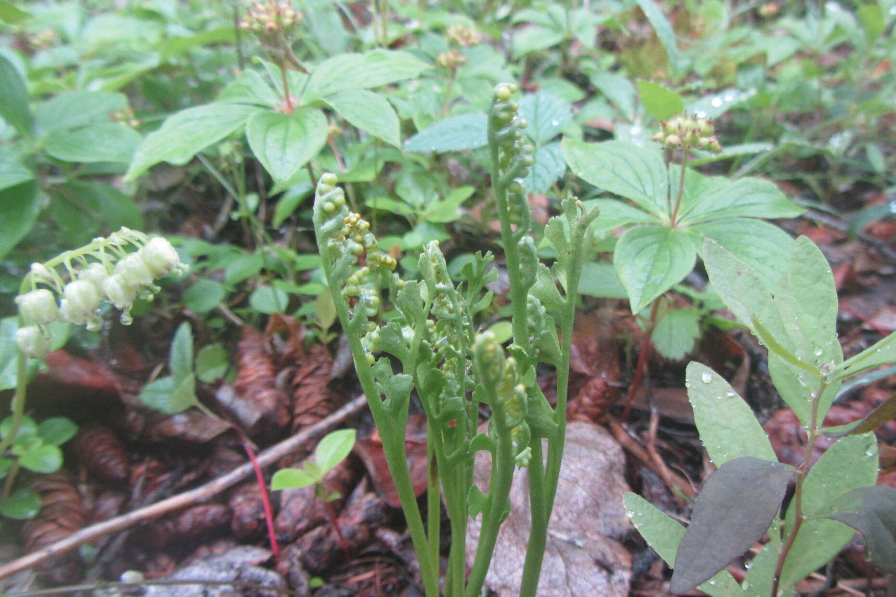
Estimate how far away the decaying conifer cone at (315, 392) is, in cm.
33.2
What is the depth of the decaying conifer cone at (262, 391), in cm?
33.2
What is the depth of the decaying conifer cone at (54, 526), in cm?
28.0
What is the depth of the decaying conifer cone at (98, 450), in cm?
30.4
